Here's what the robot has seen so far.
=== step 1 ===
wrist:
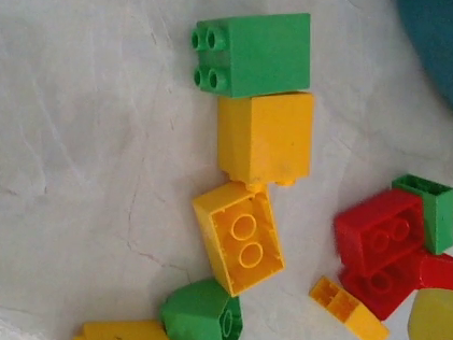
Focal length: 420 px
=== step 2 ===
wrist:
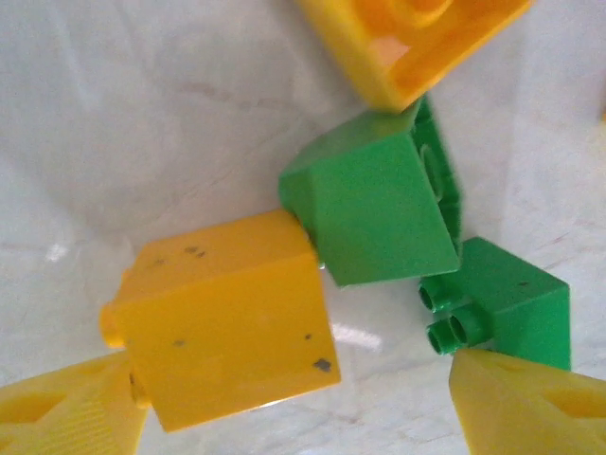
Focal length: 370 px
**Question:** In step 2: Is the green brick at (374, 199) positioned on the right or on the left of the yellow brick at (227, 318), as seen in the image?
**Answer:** Right.

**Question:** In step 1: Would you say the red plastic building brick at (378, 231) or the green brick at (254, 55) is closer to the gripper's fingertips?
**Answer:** The green brick.

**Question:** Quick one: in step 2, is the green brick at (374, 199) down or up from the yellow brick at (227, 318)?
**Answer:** Up.

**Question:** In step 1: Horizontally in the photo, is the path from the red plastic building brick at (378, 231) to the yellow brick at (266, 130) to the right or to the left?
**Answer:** Left.

